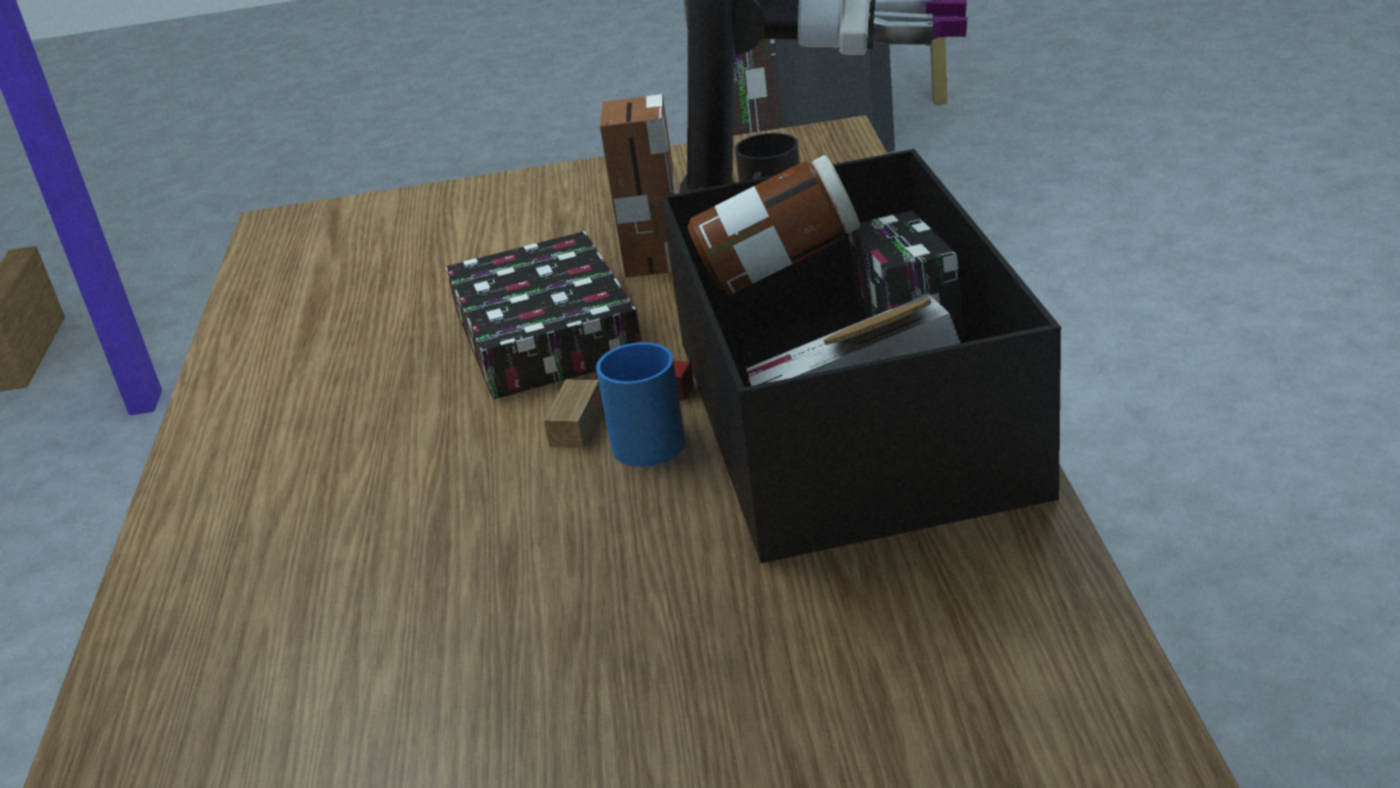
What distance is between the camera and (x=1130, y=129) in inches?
149.37

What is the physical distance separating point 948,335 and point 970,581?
0.21 meters

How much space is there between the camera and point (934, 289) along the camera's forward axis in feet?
4.29

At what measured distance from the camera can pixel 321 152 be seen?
4345mm

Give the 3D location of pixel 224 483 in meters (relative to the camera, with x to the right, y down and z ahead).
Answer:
(-0.460, 0.087, 1.423)

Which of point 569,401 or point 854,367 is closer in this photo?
point 854,367

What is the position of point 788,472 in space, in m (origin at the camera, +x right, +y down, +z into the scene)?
(0.071, 0.063, 1.180)

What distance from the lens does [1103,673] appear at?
1.07 metres

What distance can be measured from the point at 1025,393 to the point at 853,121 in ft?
2.91

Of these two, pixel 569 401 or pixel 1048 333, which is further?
pixel 569 401

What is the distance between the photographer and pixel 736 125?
3.38 meters

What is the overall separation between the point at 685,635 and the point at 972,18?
3.84 meters

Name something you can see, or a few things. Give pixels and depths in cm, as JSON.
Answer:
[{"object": "coaster", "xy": [877, 321], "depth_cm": 121.4}, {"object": "box", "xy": [639, 179], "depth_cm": 161.9}]

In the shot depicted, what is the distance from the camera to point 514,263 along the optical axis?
1616mm

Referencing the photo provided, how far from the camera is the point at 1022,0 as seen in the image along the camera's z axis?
4727 millimetres

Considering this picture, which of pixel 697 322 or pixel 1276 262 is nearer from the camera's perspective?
pixel 697 322

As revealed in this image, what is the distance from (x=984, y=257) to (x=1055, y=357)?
161 millimetres

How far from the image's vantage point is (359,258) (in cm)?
181.4
